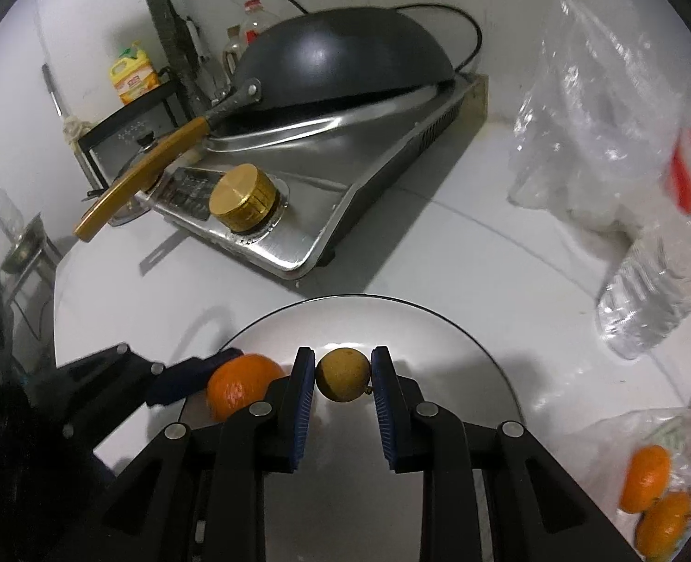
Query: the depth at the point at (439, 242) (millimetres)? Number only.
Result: 218
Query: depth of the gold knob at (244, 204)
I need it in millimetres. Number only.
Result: 141
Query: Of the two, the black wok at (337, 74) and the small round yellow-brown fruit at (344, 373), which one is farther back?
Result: black wok
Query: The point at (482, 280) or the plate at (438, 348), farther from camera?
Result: point at (482, 280)
